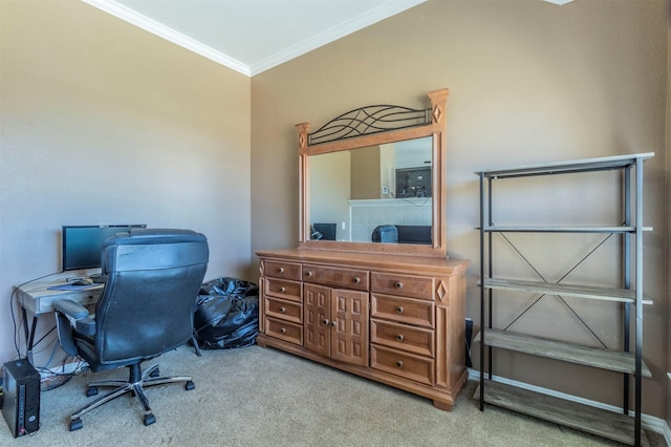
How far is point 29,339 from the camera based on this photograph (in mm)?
2170

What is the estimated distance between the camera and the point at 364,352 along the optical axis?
7.30ft

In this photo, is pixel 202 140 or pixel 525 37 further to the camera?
pixel 202 140

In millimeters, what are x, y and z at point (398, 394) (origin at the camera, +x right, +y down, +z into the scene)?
(431, 1158, 2105)

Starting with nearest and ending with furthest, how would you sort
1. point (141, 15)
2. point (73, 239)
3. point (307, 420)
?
point (307, 420)
point (73, 239)
point (141, 15)

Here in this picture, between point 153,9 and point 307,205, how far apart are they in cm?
222

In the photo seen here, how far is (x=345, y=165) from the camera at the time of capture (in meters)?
2.95

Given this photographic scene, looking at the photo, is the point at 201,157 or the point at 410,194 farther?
the point at 201,157

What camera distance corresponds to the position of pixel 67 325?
5.97 feet

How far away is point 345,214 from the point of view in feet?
9.62

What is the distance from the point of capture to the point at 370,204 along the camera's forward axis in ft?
9.01

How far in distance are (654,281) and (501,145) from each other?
118 centimetres

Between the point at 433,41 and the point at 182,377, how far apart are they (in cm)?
313

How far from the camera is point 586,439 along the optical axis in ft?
5.46

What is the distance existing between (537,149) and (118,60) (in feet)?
11.4

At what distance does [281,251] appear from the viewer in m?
2.94

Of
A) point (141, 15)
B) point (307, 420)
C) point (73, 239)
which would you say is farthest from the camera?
point (141, 15)

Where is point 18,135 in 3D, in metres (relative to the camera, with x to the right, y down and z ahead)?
(-2.31, -0.64, 2.25)

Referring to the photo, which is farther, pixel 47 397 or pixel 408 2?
pixel 408 2

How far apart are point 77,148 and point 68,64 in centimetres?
66

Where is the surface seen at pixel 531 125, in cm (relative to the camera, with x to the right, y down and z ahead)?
(132, -66, 210)

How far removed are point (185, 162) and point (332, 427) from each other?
2.82 m

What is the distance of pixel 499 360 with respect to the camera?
86.4 inches
